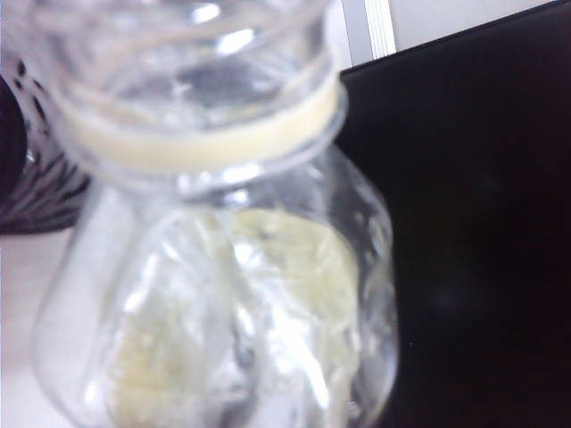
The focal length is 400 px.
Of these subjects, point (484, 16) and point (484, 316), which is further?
point (484, 16)

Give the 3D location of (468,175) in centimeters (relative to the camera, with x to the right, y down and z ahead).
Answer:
(9.4, -2.0, 21.4)

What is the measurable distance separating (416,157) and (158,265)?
149 mm

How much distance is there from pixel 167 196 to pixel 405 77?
0.147 metres

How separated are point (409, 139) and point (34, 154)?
0.181m

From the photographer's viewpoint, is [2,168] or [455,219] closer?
[2,168]

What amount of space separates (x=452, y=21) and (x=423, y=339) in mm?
240

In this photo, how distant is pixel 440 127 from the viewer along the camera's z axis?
22.0 cm

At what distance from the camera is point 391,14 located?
333 millimetres

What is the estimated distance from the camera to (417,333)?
9.43 inches

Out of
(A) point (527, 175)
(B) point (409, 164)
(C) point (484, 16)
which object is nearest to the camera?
(A) point (527, 175)

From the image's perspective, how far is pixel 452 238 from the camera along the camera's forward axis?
0.730 ft

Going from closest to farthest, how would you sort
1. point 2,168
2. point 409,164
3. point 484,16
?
point 2,168
point 409,164
point 484,16

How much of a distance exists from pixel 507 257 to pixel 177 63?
0.220 meters

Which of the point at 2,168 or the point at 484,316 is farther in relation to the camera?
the point at 484,316

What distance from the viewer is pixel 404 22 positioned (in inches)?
13.12

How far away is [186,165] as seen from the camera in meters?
0.231

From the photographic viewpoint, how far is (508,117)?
20.1 centimetres

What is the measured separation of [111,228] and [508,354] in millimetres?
210

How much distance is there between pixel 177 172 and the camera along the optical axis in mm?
226

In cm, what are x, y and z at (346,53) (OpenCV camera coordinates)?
(4.6, -13.0, 33.2)

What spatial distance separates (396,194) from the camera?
0.237 m

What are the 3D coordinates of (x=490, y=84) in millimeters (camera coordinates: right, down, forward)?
(100, -64, 204)
